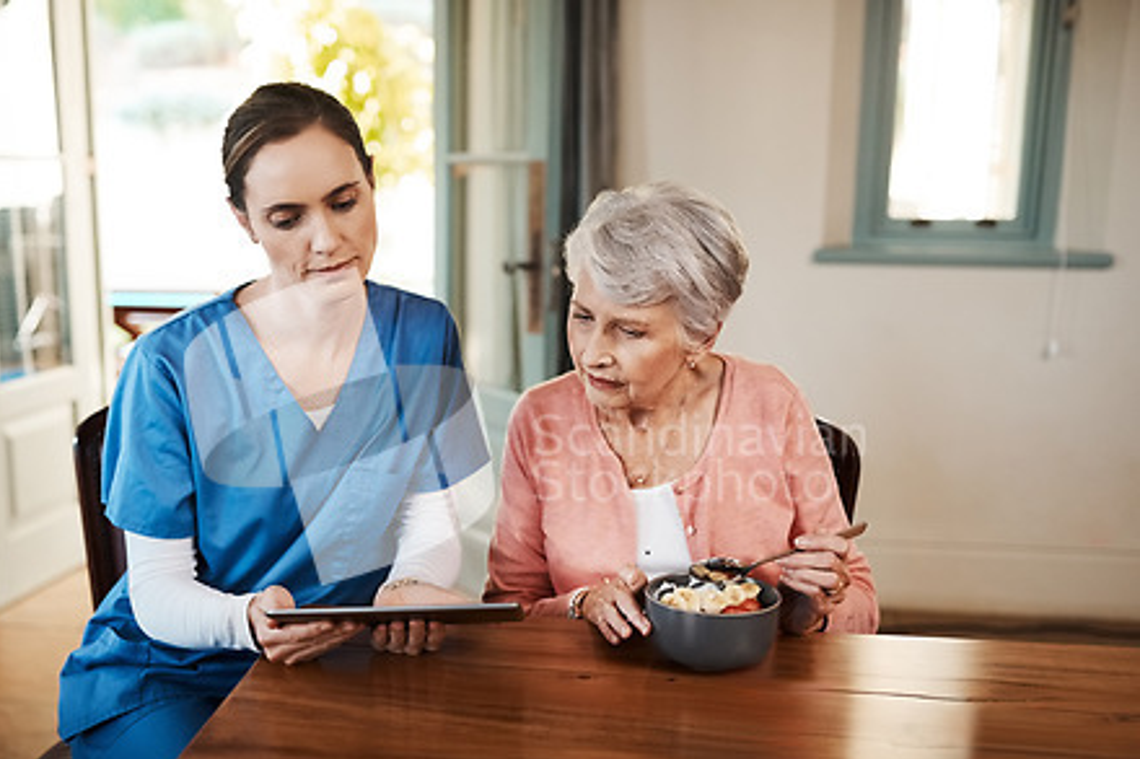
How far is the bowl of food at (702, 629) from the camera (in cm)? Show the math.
Edge pixels: (644, 613), (780, 613)
Real span ≈ 13.7 cm
Span in pixels = 780 - 644 = 136 px
Focal length ≈ 1100 px
Distance = focal length · real span / span in pixels = 1100 · 13.7 / 136 = 110.8 cm
